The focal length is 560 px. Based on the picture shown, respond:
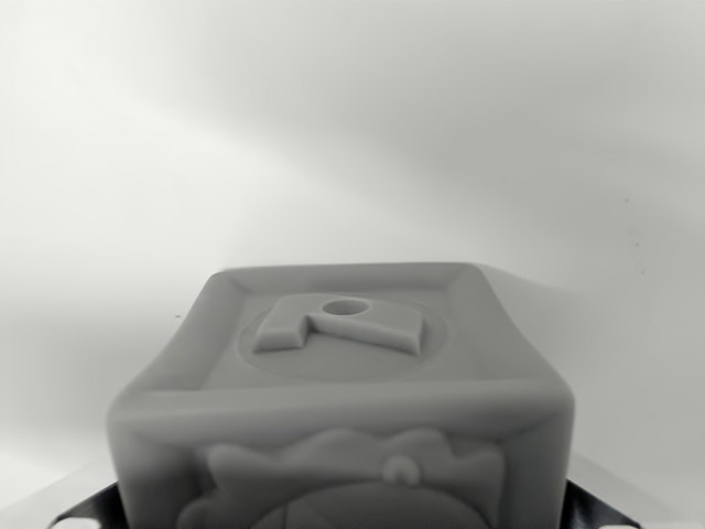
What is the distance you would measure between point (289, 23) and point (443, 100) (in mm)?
32

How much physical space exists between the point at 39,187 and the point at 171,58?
0.038 meters

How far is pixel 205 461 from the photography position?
7.0 cm

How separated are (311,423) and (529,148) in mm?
71

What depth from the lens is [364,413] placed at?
2.71 inches

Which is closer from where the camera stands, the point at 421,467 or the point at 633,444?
the point at 421,467

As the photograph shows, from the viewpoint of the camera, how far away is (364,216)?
0.373 ft

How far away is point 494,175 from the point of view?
0.364 feet

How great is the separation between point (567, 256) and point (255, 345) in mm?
67

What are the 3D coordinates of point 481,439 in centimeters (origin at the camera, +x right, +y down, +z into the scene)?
(1.6, 2.2, 7.2)

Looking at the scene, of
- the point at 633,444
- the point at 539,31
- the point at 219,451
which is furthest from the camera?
the point at 633,444

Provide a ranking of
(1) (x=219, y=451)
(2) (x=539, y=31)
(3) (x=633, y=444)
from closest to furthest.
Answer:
(1) (x=219, y=451) → (2) (x=539, y=31) → (3) (x=633, y=444)

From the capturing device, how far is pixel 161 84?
0.352 ft

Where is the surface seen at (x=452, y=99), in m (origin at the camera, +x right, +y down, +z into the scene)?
(0.017, -0.032, 0.107)

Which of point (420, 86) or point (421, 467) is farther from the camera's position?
point (420, 86)

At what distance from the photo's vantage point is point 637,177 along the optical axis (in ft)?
0.363

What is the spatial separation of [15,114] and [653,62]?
4.81 inches

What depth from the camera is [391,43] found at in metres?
0.105

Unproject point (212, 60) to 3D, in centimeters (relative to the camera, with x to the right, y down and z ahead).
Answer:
(-2.8, -3.9, 10.6)

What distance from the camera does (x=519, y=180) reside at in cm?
11.1

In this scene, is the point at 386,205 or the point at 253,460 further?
the point at 386,205

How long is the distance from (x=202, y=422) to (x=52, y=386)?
0.076 m

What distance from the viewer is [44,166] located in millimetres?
112
